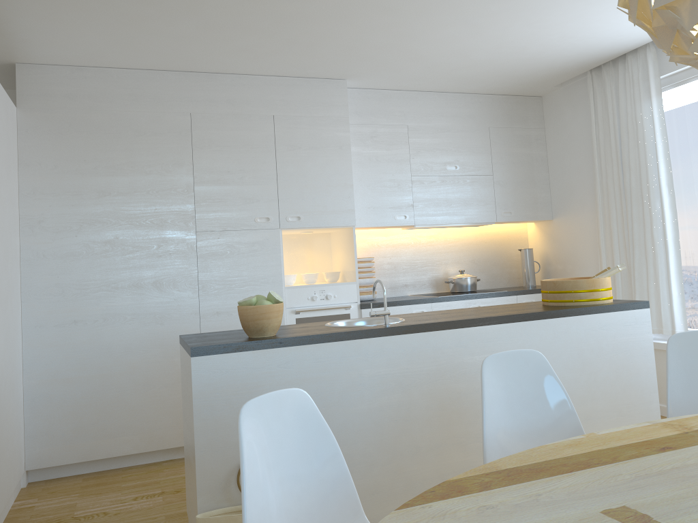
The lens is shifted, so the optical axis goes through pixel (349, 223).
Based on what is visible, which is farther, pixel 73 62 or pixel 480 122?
pixel 480 122

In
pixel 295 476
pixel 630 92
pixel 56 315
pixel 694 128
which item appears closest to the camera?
pixel 295 476

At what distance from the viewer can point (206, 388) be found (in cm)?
243

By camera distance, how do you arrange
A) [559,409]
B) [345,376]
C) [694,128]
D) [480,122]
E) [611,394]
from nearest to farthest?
[559,409] → [345,376] → [611,394] → [694,128] → [480,122]

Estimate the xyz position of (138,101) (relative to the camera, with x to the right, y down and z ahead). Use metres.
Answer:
(-1.46, -0.84, 4.18)

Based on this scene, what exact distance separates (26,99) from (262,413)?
3268 millimetres

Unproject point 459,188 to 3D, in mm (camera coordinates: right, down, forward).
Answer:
(958, -304, 5216)

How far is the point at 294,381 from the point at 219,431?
36cm

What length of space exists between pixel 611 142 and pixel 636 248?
856 mm

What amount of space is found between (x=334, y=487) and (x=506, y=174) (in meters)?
4.14

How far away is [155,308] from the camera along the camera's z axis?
4.10m

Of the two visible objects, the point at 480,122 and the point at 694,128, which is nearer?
the point at 694,128

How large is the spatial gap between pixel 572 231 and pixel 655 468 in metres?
4.13

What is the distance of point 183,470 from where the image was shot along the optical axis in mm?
3869

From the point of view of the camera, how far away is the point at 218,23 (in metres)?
3.53

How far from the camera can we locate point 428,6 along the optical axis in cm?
348

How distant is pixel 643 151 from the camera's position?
14.5 ft

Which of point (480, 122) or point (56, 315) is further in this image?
point (480, 122)

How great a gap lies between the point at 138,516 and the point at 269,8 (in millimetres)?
2829

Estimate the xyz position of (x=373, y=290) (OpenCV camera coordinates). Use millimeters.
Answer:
(120, 324, 2918)

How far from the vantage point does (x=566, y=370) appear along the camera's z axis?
3028 millimetres

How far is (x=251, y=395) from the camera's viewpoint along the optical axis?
98.1 inches

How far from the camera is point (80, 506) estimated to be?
335 centimetres
